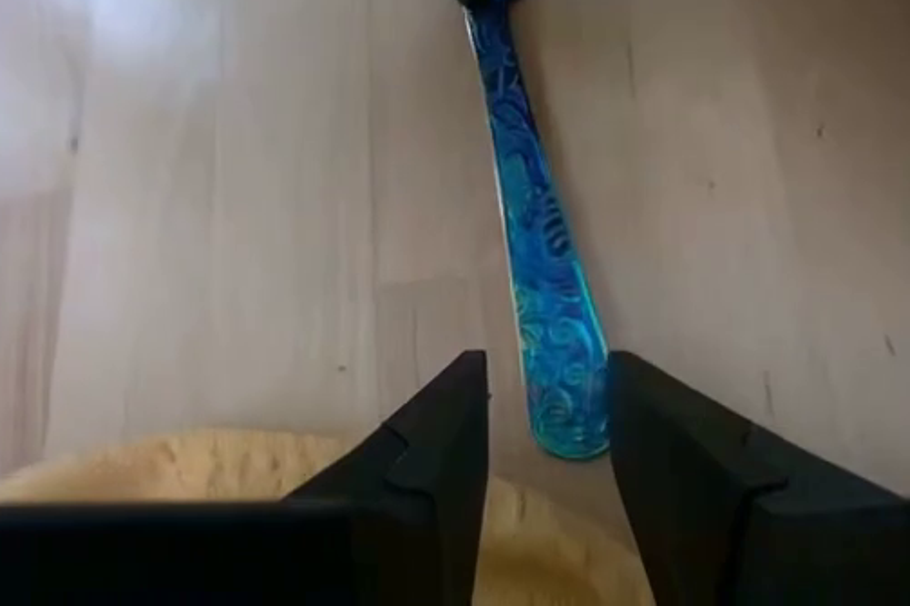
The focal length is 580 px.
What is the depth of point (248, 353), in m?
0.147
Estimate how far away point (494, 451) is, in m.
0.127
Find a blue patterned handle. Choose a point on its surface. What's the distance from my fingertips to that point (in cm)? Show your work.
Where the fingertips would meet: pixel (550, 380), depth ≈ 10.9 cm
Blue patterned handle: pixel (559, 333), depth ≈ 12.3 cm
Ahead = object depth - fingertip depth = 12.3 - 10.9 = 1.4 cm
Right of the fingertips ≈ 0.3 cm
Down from the fingertips ≈ -0.7 cm
Total distance = √(ahead² + right² + down²) = √(1.4² + 0.3² + (-0.7)²) = 1.6 cm
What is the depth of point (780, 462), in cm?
6.4
